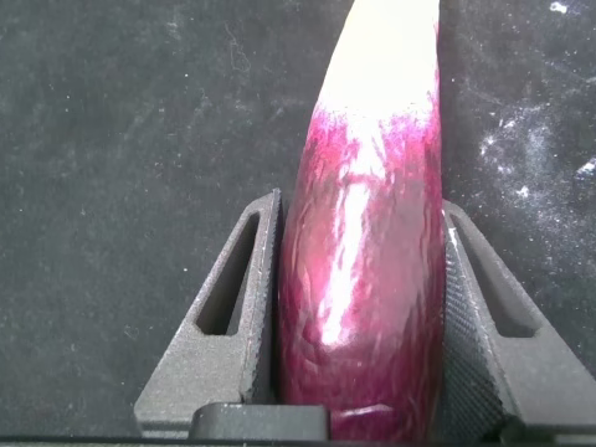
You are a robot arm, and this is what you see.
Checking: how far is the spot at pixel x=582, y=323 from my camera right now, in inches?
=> I'd say 4.7 inches.
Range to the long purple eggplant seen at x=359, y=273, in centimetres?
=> Around 9.2 centimetres.
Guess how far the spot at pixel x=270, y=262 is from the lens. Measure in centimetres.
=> 10.0 centimetres.
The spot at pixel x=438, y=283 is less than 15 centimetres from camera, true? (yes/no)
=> yes
